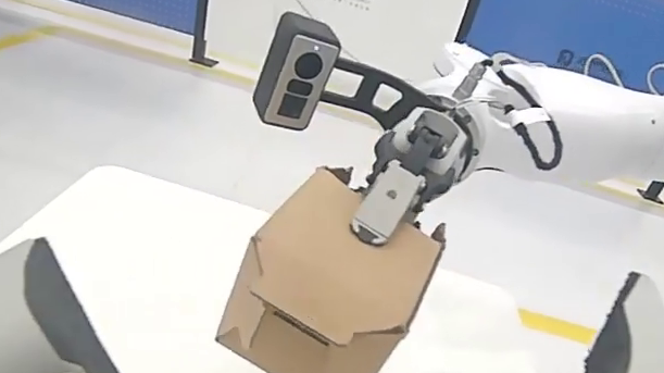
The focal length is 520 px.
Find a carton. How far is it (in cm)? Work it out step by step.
Location: (328, 313)
Edge pixels: (252, 237), (406, 333)
Span in the image = √((406 - 252)² + (333 - 237)²) = 181 px
True span ≈ 8.2 cm
Distance from the camera = focal length · true span / span in the image = 520 · 8.2 / 181 = 23.6 cm
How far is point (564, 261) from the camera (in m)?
2.234
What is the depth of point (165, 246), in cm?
59.1
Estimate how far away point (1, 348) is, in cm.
8.1
